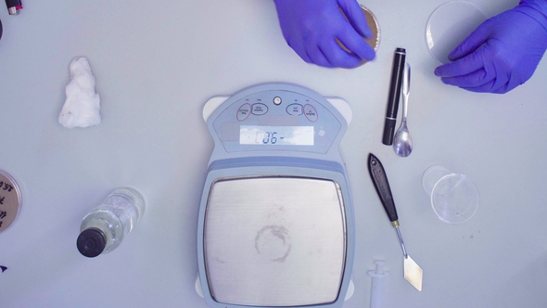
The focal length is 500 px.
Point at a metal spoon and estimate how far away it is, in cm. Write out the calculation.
Pixel: (402, 130)
Endpoints: (401, 156), (407, 63)
Span in the image = sqrt((407 - 401)^2 + (156 - 63)^2) = 93 px
Real span ≈ 13.0 cm
Distance = focal length * real span / span in the image = 500 * 13.0 / 93 = 69.9 cm
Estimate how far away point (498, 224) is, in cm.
72.8
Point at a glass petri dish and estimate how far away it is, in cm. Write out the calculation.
Pixel: (454, 198)
Endpoints: (451, 173), (457, 223)
Span in the image = sqrt((457 - 451)^2 + (223 - 173)^2) = 50 px
Real span ≈ 7.0 cm
Distance = focal length * real span / span in the image = 500 * 7.0 / 50 = 70.0 cm
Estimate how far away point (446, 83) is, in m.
0.695
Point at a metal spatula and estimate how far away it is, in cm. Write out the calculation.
Pixel: (391, 213)
Endpoints: (371, 153), (419, 290)
Span in the image = sqrt((419 - 371)^2 + (290 - 153)^2) = 145 px
Real span ≈ 20.6 cm
Distance = focal length * real span / span in the image = 500 * 20.6 / 145 = 71.0 cm
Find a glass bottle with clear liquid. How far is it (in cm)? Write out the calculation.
Pixel: (110, 222)
Endpoints: (81, 252), (138, 192)
Span in the image = sqrt((138 - 81)^2 + (252 - 192)^2) = 83 px
Real span ≈ 11.0 cm
Distance = focal length * real span / span in the image = 500 * 11.0 / 83 = 66.3 cm
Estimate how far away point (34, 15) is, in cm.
69.5
